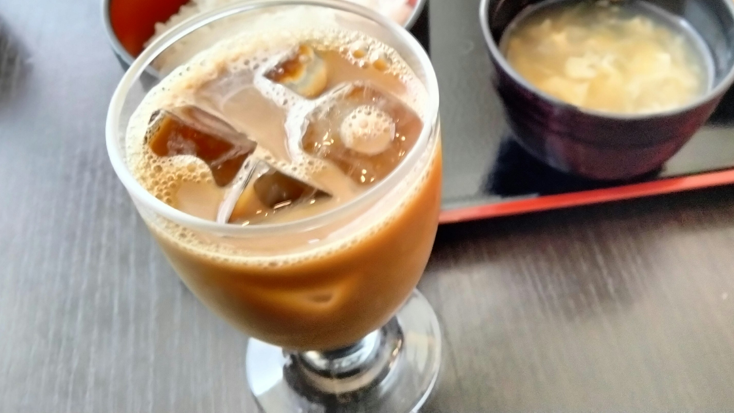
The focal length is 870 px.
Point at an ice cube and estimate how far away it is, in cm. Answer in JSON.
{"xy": [362, 131], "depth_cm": 21.3}
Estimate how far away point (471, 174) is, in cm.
29.8
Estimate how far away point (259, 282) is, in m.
0.196
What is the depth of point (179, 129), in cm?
21.6
